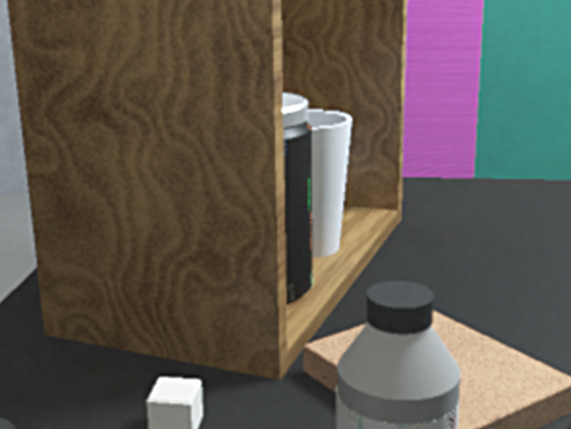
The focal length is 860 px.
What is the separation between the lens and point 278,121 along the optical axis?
1.696ft

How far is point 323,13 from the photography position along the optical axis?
813 millimetres

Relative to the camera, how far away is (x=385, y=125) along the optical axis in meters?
0.826

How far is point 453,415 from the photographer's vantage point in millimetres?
397

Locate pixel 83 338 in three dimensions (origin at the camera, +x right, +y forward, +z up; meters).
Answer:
(-0.148, 0.620, -0.091)

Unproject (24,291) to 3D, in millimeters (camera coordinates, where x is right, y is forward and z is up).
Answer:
(-219, 708, -64)

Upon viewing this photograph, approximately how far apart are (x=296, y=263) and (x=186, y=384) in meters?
0.154

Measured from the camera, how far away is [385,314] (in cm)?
38.6

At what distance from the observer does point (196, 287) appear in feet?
1.869

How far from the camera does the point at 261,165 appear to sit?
524 millimetres

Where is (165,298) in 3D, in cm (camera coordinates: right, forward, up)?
(-8.2, 58.2, -5.7)

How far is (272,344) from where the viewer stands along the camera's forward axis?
56.2 cm

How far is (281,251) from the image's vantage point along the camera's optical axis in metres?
0.546
